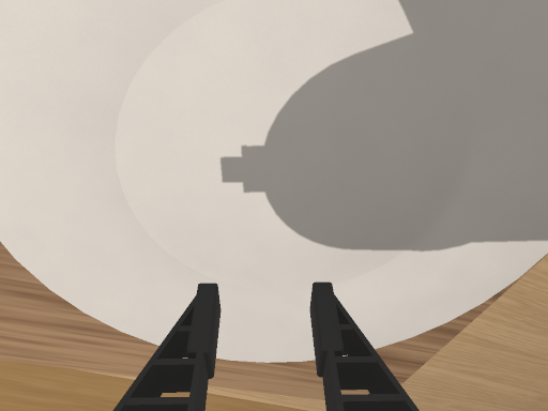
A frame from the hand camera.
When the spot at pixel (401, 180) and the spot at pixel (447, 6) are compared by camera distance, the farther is the spot at pixel (401, 180).
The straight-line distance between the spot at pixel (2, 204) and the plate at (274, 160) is 11.5 centimetres.
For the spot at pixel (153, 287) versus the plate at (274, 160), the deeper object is the spot at pixel (153, 287).
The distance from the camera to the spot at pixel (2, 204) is 16.0 centimetres.
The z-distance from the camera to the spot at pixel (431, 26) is 13.3 centimetres.
